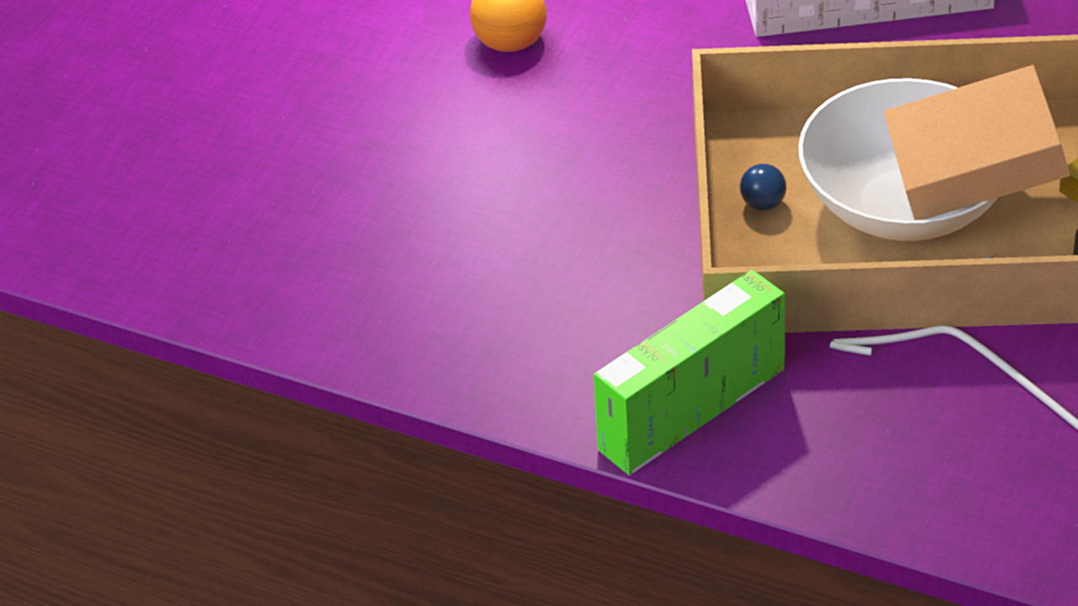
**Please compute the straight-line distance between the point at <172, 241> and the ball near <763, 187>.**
0.54 m

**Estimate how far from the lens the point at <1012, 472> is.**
2.35 m

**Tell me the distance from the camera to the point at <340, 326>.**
2.51 m

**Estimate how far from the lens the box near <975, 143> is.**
2.48 m

